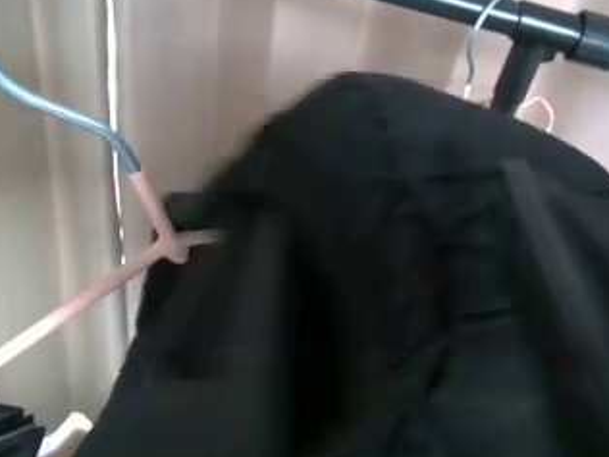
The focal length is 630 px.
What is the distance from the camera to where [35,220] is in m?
0.963

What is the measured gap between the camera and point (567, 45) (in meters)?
0.373

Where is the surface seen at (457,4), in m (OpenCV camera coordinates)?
(0.097, -0.141, 0.384)

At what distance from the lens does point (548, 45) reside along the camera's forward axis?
0.379 metres

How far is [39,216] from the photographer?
957 mm

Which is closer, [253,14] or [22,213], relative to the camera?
[253,14]

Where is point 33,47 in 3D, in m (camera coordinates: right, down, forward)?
(-0.316, -0.213, 0.751)

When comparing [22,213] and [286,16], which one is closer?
[286,16]

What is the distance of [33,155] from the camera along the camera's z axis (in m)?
0.871

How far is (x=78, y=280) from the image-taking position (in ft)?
3.384

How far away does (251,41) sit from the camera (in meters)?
0.697

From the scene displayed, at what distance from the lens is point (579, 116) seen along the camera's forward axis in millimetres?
676

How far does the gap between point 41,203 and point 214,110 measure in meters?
0.330

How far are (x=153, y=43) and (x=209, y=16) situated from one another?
84 mm

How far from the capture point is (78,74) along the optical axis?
0.770m

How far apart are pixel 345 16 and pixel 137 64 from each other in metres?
0.259

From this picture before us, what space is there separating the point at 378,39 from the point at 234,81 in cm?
18.2

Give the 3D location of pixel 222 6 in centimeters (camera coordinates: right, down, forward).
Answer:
(-8.7, -23.9, 67.5)

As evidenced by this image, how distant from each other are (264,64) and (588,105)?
14.40 inches

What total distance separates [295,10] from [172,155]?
0.882 feet
